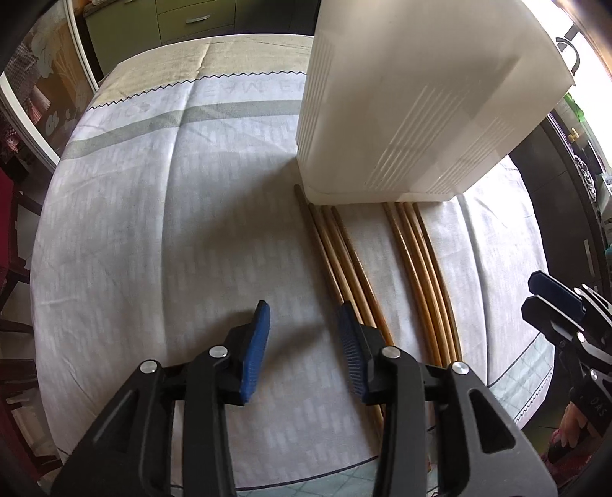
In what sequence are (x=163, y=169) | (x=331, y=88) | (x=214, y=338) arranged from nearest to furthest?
(x=331, y=88) → (x=214, y=338) → (x=163, y=169)

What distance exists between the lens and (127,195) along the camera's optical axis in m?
0.131

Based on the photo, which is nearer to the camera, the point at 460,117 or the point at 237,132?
the point at 460,117

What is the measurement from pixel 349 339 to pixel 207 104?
209 millimetres

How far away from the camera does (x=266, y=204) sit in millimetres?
147

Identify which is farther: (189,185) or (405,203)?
(405,203)

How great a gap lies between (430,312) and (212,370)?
143 millimetres

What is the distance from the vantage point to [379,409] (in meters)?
0.121

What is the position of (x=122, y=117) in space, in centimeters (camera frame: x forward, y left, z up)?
(14.7, 17.5, 12.7)

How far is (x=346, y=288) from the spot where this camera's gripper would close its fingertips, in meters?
0.029

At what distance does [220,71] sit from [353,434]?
0.336m

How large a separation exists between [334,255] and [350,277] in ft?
0.055

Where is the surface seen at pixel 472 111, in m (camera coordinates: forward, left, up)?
(0.072, -0.077, 0.063)

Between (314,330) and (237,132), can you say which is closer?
(314,330)

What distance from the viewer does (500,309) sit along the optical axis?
0.161 m

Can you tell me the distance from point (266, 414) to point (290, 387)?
0.023 m

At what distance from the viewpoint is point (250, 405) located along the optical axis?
0.111m

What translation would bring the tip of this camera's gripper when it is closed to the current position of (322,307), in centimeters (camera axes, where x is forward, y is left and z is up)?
(0.5, -1.1, 0.1)

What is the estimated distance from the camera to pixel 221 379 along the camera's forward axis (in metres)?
0.067

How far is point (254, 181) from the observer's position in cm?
15.1

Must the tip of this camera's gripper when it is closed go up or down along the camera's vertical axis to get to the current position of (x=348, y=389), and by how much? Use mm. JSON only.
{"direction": "down", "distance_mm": 50}

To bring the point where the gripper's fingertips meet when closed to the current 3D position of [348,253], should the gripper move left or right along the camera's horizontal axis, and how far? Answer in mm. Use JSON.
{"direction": "right", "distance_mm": 29}

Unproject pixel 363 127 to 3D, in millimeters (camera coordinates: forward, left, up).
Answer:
(86, -25, 51)

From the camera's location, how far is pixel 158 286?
0.120 meters

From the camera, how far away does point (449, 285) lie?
0.513ft

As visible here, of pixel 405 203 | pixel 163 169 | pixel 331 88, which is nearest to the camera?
pixel 331 88

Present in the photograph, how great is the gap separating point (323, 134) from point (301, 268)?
0.077 m
